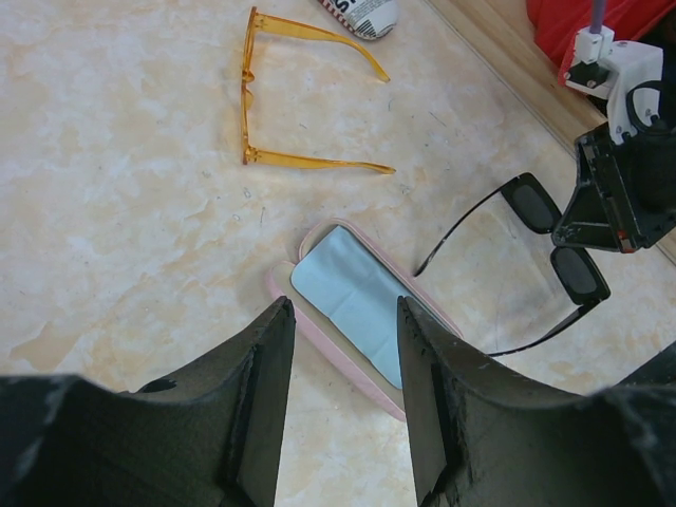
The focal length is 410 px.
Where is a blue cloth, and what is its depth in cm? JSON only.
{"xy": [339, 277], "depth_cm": 34.6}
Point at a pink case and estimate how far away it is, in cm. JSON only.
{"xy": [315, 326], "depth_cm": 31.3}
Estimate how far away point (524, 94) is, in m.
0.488
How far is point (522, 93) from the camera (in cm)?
49.0
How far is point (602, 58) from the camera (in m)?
0.292
